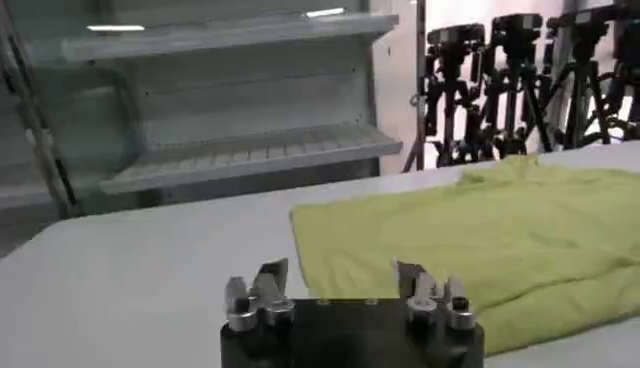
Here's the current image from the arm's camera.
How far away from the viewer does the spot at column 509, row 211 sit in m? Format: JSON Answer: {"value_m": 0.414}
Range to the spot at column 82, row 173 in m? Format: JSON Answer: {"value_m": 0.883}
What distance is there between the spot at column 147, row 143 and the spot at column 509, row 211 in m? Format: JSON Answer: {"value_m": 1.244}
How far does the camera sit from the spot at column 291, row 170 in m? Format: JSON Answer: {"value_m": 1.313}
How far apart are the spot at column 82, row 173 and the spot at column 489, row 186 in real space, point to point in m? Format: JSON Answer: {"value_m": 0.978}
